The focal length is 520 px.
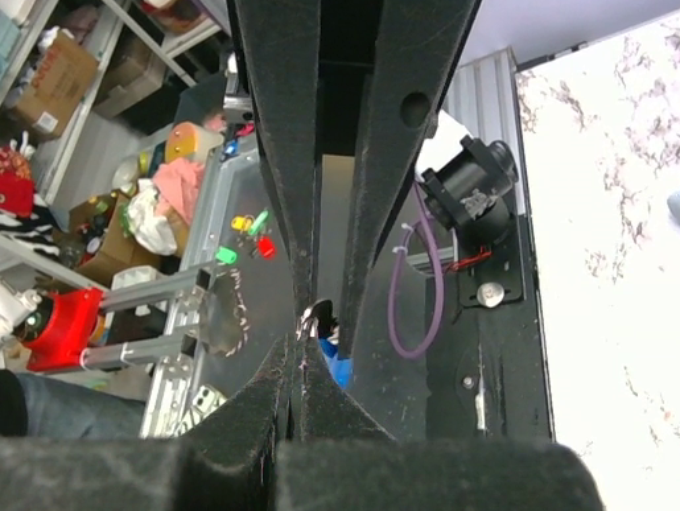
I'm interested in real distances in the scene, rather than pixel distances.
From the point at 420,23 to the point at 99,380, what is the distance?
148.6cm

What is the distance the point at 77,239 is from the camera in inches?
83.57

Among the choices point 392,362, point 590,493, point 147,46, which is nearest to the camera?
point 590,493

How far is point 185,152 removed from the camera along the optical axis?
7.189 ft

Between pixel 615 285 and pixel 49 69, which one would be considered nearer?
pixel 615 285

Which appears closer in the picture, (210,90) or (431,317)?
(431,317)

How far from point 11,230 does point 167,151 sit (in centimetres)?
74.4

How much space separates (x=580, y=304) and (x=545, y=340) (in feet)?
0.164

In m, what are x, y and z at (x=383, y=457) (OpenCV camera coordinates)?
(0.003, 0.013, 0.033)

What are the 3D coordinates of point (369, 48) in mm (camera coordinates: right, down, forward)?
(7, -52, 133)

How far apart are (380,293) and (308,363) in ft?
1.810

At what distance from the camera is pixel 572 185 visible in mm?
601

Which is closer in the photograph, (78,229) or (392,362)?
(392,362)

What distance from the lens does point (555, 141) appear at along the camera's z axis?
641mm

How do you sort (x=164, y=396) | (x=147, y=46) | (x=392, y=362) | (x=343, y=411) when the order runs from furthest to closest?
(x=147, y=46), (x=164, y=396), (x=392, y=362), (x=343, y=411)

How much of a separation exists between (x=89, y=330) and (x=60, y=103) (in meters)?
1.546

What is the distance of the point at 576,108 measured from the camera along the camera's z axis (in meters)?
0.648

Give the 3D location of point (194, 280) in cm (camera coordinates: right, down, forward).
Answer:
(-24.0, 4.2, 84.5)

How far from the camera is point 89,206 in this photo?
220.6 centimetres

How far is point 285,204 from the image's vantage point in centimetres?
14.7

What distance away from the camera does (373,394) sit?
602mm

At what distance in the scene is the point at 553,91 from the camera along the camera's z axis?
0.679m

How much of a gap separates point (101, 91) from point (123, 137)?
0.898ft
